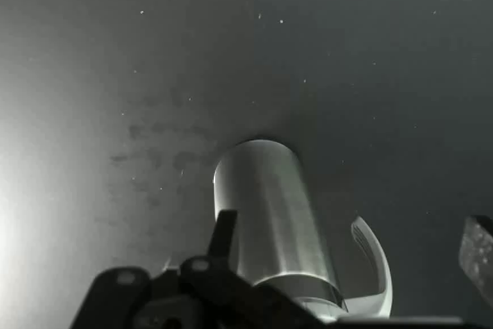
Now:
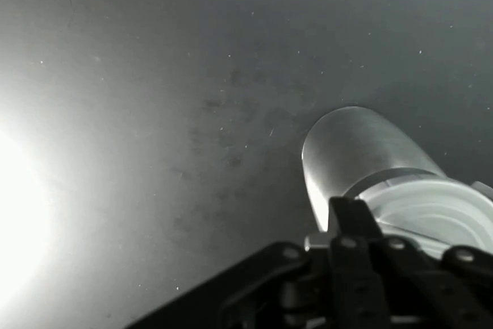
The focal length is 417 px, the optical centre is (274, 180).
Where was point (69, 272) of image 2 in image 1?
[25, 318]
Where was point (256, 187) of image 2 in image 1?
[180, 219]
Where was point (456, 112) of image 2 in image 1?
[347, 126]
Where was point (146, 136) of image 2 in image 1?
[62, 197]
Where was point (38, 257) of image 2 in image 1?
out of view
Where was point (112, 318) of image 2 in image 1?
out of view
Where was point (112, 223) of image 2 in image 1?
[53, 273]
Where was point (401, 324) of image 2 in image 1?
on the gripper
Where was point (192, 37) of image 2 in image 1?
[80, 102]
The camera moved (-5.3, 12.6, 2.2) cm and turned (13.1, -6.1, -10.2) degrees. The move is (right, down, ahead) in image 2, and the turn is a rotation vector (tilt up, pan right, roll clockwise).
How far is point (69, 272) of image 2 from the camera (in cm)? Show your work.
Same point in image 1: (25, 318)
Lens distortion: small
With the camera's turn undone = (25, 318) rotated by (-13.1, 6.1, 10.2) degrees = (33, 375)
Shift in y = 375 - 272 = 103 px
Pixels from centre = 375 - 180 = 195 px
Depth = (focal length · move down - pixels from centre · move ahead) / shift = (417 · 12.6 - 195 · 2.2) / 103 = (5254.2 - 429) / 103 = 4825.2 / 103 = 46.8 cm
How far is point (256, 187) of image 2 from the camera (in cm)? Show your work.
Same point in image 1: (180, 219)
Lens distortion: small
With the camera's turn undone = (180, 219) rotated by (-13.1, 6.1, 10.2) degrees = (208, 303)
Shift in y = 303 - 187 = 116 px
Pixels from centre = 303 - 180 = 123 px
Depth = (focal length · move down - pixels from centre · move ahead) / shift = (417 · 12.6 - 123 · 2.2) / 116 = (5254.2 - 270.6) / 116 = 4983.6 / 116 = 43.0 cm
